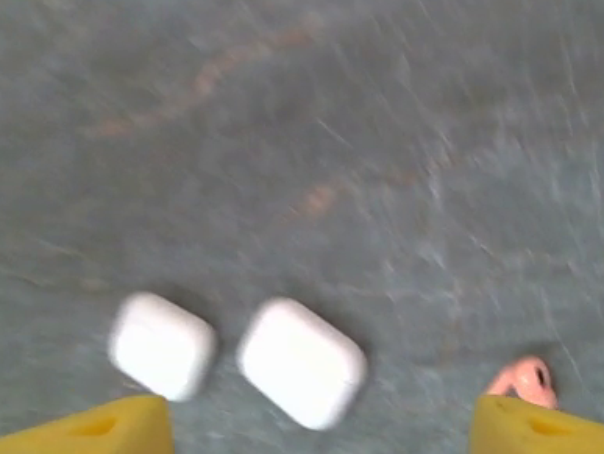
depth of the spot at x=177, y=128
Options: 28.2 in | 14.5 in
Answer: 14.5 in
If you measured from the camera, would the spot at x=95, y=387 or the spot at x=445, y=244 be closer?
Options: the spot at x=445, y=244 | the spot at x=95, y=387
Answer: the spot at x=445, y=244
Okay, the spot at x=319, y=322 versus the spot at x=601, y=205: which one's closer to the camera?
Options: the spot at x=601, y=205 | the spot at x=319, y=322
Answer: the spot at x=601, y=205
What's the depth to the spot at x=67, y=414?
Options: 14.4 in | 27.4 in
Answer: 14.4 in
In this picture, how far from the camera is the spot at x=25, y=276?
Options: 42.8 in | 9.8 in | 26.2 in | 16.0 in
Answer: 16.0 in
